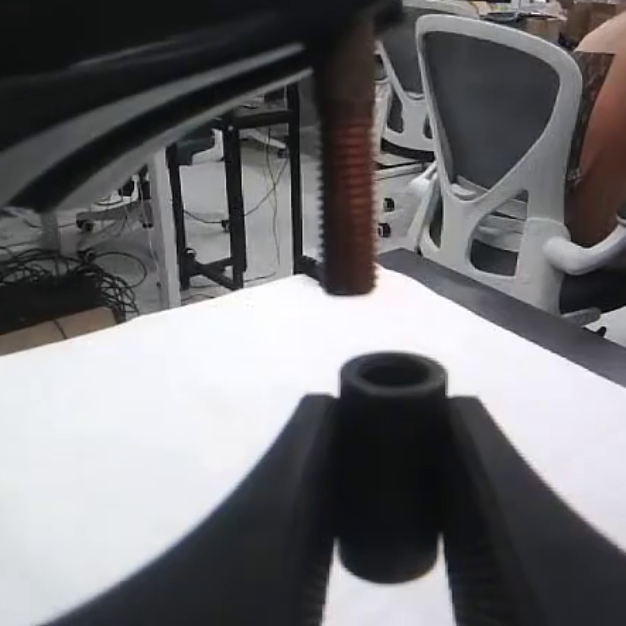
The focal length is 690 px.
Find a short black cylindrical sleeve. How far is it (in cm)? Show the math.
Pixel: (392, 464)
Edges: (385, 583), (393, 354)
Span in the image = sqrt((393 - 385)^2 + (583 - 354)^2) = 229 px
True span ≈ 3.6 cm
Distance from the camera = focal length * true span / span in the image = 690 * 3.6 / 229 = 10.8 cm
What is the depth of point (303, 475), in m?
0.09
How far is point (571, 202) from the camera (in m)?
1.51
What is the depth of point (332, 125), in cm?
10.1
